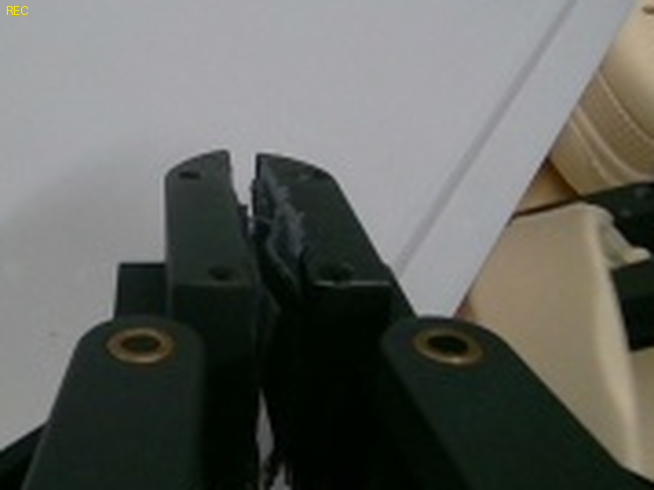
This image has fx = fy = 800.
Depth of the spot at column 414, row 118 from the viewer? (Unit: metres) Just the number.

0.135

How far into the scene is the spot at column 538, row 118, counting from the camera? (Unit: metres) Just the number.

0.141

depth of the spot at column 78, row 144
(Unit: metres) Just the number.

0.112

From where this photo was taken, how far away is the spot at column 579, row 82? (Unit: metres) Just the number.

0.148

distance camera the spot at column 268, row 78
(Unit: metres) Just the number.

0.129

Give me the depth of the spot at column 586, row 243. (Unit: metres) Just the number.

0.197

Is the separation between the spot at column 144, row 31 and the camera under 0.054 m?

nope

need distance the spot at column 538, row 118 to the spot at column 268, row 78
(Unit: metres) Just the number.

0.046

